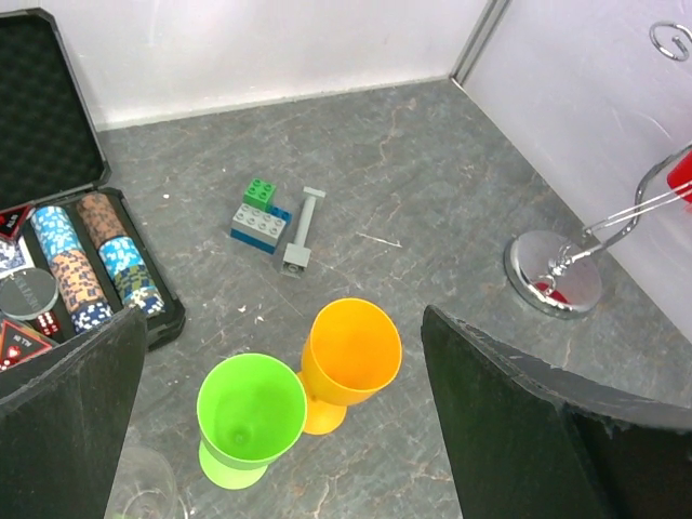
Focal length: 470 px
Relative to the lime-green cup near (x=252, y=402), the gripper is on the right.
From the orange cup near (x=354, y=348), the spot where the lime-green cup near (x=252, y=402) is lies, in the camera's frame, 10 cm to the left, 4 cm down and 3 cm back.
